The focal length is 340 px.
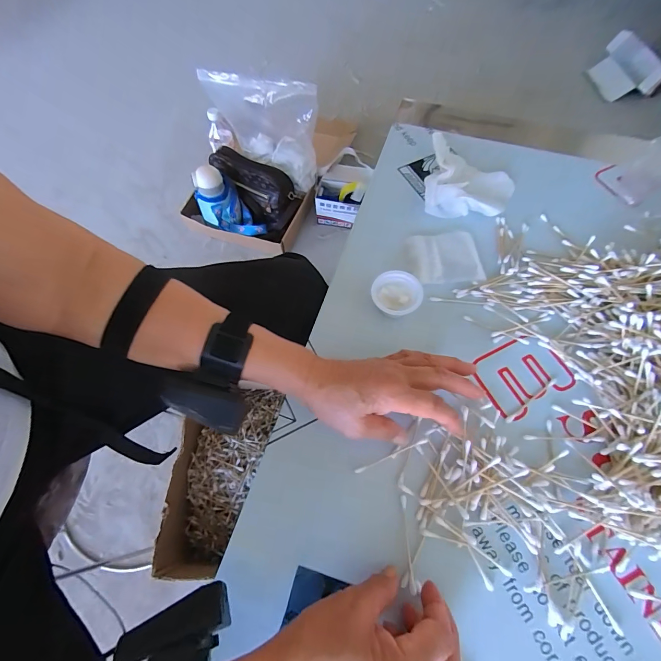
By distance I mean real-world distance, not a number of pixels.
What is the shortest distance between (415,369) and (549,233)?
0.276 m

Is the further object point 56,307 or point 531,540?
point 531,540

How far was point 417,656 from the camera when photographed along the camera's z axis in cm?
21.0

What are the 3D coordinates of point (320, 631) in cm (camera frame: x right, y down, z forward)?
(-0.6, 19.5, 21.8)

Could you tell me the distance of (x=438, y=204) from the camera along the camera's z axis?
42.8cm

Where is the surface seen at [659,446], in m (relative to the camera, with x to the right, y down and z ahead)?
(0.288, 0.102, 0.295)

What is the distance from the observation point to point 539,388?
345mm

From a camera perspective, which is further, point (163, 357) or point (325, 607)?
point (163, 357)

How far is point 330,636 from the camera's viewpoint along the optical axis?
0.706 ft

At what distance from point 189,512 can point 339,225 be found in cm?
81.3

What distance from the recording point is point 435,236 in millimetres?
420

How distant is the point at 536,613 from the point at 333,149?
1.270 meters

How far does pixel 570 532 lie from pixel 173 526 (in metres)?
0.595

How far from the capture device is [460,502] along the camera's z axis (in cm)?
29.2

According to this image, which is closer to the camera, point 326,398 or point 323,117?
point 326,398

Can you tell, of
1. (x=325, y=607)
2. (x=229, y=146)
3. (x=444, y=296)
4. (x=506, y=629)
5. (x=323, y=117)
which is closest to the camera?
(x=325, y=607)

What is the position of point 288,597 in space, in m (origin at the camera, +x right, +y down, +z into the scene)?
(-0.034, 0.218, 0.276)

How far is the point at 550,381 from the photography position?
34.7 cm

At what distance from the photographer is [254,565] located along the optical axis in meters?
0.292

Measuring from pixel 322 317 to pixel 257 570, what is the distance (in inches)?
9.73

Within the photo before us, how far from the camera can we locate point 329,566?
0.966 ft

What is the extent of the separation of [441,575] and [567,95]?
5.505ft

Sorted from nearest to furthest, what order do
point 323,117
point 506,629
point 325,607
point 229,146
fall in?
point 325,607 < point 506,629 < point 229,146 < point 323,117
